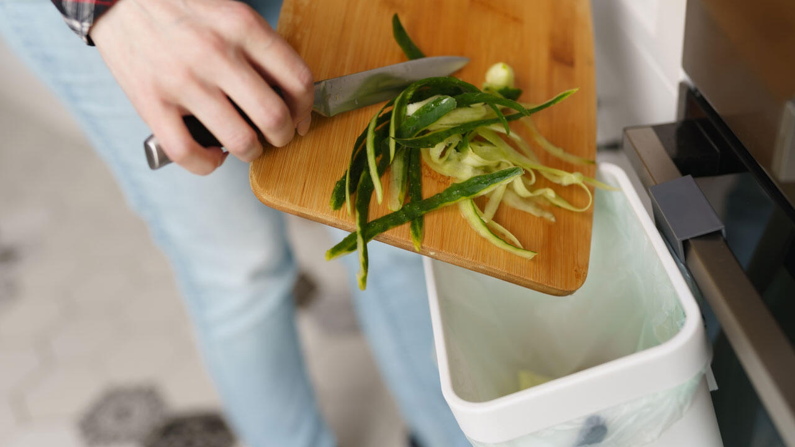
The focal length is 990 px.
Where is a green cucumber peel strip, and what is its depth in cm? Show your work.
Pixel: (428, 207)
Edges: (326, 251), (520, 169)
Size in pixels = √((520 − 326)² + (251 − 169)²) = 211 px
Real size ≈ 14.8 cm
Distance from the camera = focal length × real size / size in pixels = 990 × 14.8 / 211 = 69.4 cm
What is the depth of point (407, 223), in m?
0.702
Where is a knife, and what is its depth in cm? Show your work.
Pixel: (335, 96)
Edges: (146, 151), (466, 58)
Size in pixels = √((466 − 146)² + (151 − 58)²) = 333 px
Real size ≈ 25.0 cm
Distance from the camera = focal length × real size / size in pixels = 990 × 25.0 / 333 = 74.3 cm
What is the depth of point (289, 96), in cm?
68.8
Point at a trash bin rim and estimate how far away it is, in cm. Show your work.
Pixel: (588, 380)
Edges: (459, 423), (695, 304)
Size in pixels = √((695 − 459)² + (423 − 304)²) = 264 px
Real size ≈ 16.5 cm
Distance from the camera = focal length × real size / size in pixels = 990 × 16.5 / 264 = 61.9 cm
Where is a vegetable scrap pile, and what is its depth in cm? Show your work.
Pixel: (452, 153)
Edges: (335, 184), (588, 160)
Size in pixels = √((588 − 335)² + (184 − 160)²) = 254 px
Real size ≈ 18.4 cm
Distance from the camera = focal length × real size / size in pixels = 990 × 18.4 / 254 = 71.7 cm
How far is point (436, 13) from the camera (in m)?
0.834
